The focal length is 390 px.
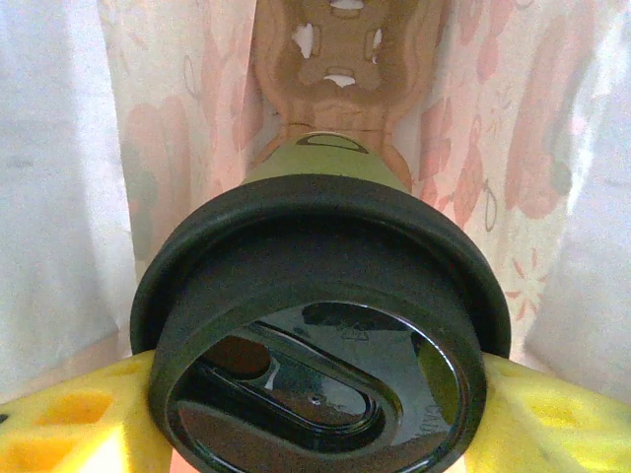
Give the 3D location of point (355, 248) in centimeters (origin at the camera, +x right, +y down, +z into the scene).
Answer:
(0.8, 0.2, 7.2)

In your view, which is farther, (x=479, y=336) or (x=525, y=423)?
(x=479, y=336)

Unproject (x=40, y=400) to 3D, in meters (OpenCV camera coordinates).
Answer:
(-0.049, 0.030, 0.069)

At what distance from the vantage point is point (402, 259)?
0.242ft

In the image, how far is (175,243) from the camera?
79mm

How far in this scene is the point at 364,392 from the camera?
8.0 cm

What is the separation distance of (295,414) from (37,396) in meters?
0.050

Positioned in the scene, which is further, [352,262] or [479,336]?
[479,336]

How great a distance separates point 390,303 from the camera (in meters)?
0.066

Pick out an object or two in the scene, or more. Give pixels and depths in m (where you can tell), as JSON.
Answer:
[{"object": "brown cup carrier", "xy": [345, 59]}, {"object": "takeout coffee", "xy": [315, 295], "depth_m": 0.065}]

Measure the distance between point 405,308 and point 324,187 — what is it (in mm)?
28

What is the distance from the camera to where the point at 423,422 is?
0.270 ft

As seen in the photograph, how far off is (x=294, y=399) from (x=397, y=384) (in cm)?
2.3

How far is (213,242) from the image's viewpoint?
80 mm

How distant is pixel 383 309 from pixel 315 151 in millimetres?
77

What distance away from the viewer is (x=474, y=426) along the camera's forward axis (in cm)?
8.2

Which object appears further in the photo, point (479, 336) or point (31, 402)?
point (479, 336)

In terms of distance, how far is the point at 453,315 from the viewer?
0.072 m
